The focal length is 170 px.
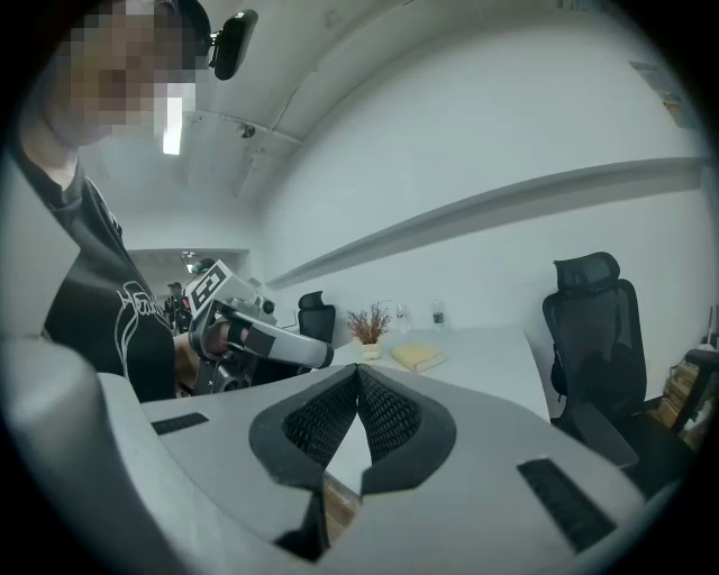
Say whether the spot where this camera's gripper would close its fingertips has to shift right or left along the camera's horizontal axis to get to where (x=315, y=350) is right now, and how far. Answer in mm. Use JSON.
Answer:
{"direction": "left", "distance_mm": 32}

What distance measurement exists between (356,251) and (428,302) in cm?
74.9

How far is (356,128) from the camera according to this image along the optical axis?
1154 mm

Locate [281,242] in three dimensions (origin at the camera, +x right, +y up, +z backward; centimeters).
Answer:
(-104.1, 57.9, -215.0)

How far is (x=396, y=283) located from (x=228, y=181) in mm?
3315

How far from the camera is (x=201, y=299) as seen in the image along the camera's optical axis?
15.2 centimetres

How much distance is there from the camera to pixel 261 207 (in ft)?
8.853

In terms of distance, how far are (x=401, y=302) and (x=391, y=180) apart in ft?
2.835

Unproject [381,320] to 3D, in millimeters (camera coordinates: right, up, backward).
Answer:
(114, -179, -830)

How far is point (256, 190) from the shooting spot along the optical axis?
8.117 feet

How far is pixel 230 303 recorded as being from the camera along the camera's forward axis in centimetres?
16.6

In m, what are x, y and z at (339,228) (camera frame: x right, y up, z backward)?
(-0.156, 0.473, -1.383)

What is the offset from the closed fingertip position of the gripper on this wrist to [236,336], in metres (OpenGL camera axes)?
(-0.122, -0.002, -0.047)

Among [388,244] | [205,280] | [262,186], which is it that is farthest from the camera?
[262,186]

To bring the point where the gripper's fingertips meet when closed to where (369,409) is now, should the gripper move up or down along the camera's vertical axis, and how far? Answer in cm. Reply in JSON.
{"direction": "down", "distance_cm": 2.3}

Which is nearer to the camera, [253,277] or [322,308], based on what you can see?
[322,308]

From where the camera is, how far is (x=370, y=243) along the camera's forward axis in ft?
4.499

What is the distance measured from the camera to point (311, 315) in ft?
5.459

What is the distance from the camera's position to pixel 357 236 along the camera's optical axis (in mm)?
1258

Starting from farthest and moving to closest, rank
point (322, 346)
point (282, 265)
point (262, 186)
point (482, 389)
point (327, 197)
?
1. point (262, 186)
2. point (282, 265)
3. point (327, 197)
4. point (482, 389)
5. point (322, 346)

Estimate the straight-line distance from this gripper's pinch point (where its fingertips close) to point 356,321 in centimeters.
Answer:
71.7

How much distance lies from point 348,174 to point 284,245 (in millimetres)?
1279

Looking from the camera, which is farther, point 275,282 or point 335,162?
point 275,282

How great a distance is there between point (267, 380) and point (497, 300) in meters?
1.092

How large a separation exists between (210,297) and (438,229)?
1143 mm

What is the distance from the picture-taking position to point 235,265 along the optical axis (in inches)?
124.17

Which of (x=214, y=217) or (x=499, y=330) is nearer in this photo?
(x=499, y=330)
